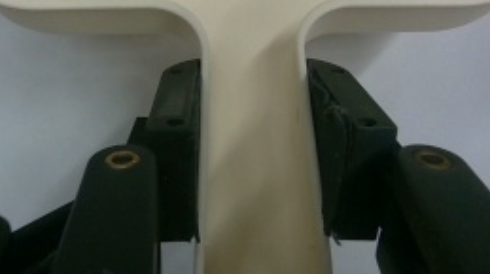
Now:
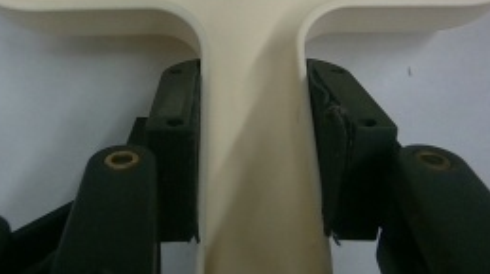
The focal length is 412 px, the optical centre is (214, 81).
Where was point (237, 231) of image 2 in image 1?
moved
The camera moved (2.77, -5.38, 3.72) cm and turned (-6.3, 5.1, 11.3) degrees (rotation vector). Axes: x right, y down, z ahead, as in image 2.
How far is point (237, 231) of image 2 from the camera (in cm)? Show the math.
Same point in image 1: it moved, so can't triangulate
Depth by eye ≈ 9.7 cm
